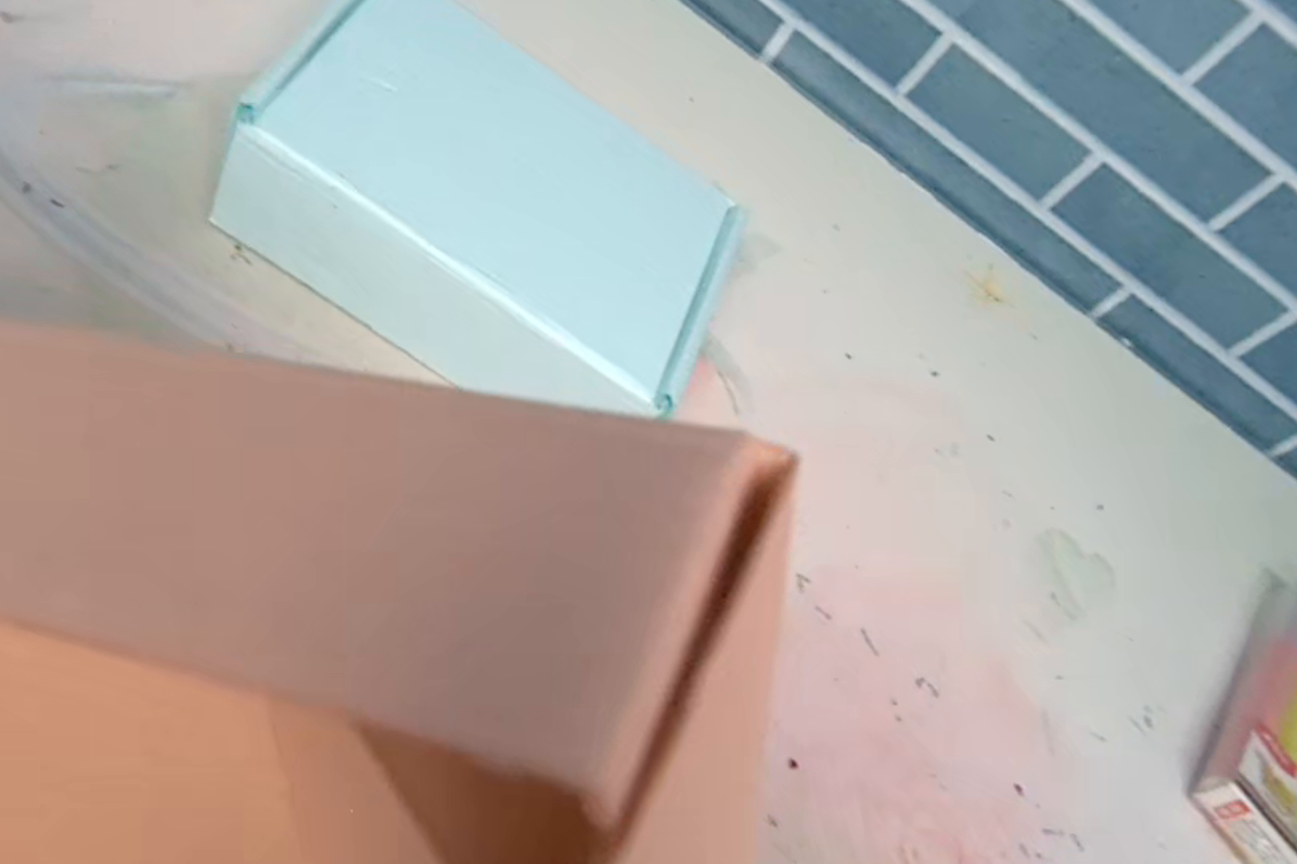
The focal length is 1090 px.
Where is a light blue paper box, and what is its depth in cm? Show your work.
Position in the image: (430, 178)
Edges: (273, 68), (690, 367)
Size in the image = sqrt((690 - 273)^2 + (367 - 68)^2) = 513 px
True size ≈ 15.4 cm
Depth = focal length * true size / size in the image = 1090 * 15.4 / 513 = 32.7 cm
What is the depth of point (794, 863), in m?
0.329
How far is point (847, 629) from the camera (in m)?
0.381
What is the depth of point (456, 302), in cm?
33.3
